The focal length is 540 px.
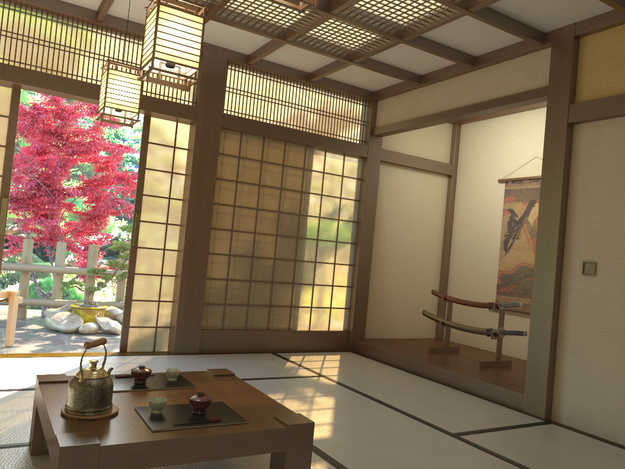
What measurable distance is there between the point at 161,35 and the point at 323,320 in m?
4.18

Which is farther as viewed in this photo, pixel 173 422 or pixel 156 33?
pixel 156 33

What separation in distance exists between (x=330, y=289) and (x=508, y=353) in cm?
210

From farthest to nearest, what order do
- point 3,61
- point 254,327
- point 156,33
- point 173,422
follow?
point 254,327 > point 3,61 > point 156,33 > point 173,422

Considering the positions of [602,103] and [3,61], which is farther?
[3,61]

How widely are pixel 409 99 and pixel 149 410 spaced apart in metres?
4.49

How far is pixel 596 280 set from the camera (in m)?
3.85

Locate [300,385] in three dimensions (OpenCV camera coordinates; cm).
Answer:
(-10, 121, 437)

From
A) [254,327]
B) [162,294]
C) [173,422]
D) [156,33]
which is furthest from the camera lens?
[254,327]

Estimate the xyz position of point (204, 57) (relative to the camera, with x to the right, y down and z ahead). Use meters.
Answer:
(-1.04, -1.70, 5.20)

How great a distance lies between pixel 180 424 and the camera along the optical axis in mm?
2134

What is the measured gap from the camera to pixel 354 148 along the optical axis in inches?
241

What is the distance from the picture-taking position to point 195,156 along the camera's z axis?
5.18 metres

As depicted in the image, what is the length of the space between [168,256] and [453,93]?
3189 mm

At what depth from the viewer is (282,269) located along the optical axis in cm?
579

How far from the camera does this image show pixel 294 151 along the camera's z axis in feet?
19.1

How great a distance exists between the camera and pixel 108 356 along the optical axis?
4738 millimetres

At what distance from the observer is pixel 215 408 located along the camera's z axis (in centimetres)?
238

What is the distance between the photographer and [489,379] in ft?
15.2

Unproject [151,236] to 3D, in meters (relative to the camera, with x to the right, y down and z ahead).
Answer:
(-1.54, 0.01, 5.17)

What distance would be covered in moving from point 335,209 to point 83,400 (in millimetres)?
4272

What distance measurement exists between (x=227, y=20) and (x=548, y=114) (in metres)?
2.69

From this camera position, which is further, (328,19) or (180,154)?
(180,154)
